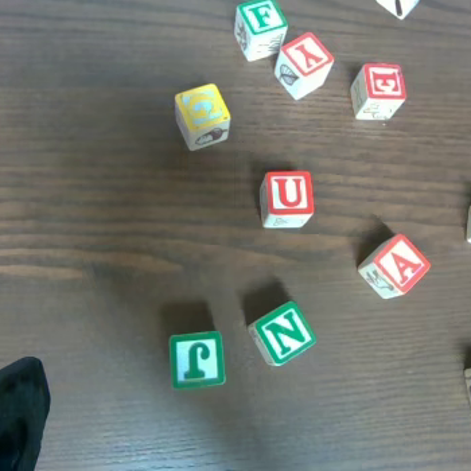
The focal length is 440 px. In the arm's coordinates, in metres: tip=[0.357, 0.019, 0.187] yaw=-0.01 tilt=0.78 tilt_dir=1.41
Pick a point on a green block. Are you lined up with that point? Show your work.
Green block: at (195, 347)
Spot straight below the gripper: (212, 376)
Error right in the image ≈ -0.011 m
Error up in the image ≈ 0.016 m
Image right, in the arm's axes = (cos(yaw), sin(yaw)) = (cos(-0.01), sin(-0.01)) = (1.000, -0.010)
Image up, in the arm's axes = (-sin(yaw), cos(yaw)) = (0.010, 1.000)
Move = error right · image right + error up · image up = -0.011 · (1.000, -0.010) + 0.016 · (0.010, 1.000) = (-0.011, 0.016) m
Goal = tip + move = (0.357, 0.019) + (-0.011, 0.016) = (0.346, 0.035) m
Distance to move = √((-0.011)² + 0.016²) = 0.019 m
Lined up (within 0.02 m)? 0.019 < 0.02, so yes
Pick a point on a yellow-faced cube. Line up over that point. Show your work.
Yellow-faced cube: at (202, 108)
Spot straight below the gripper: (212, 376)
Error right in the image ≈ -0.015 m
Error up in the image ≈ 0.172 m
Image right, in the arm's axes = (cos(yaw), sin(yaw)) = (cos(-0.01), sin(-0.01)) = (1.000, -0.010)
Image up, in the arm's axes = (-sin(yaw), cos(yaw)) = (0.010, 1.000)
Move = error right · image right + error up · image up = -0.015 · (1.000, -0.010) + 0.172 · (0.010, 1.000) = (-0.013, 0.172) m
Goal = tip + move = (0.357, 0.019) + (-0.013, 0.172) = (0.344, 0.191) m
Distance to move = √((-0.013)² + 0.172²) = 0.172 m
Lined up before the move (within 0.02 m)? 0.172 ≥ 0.02, so no
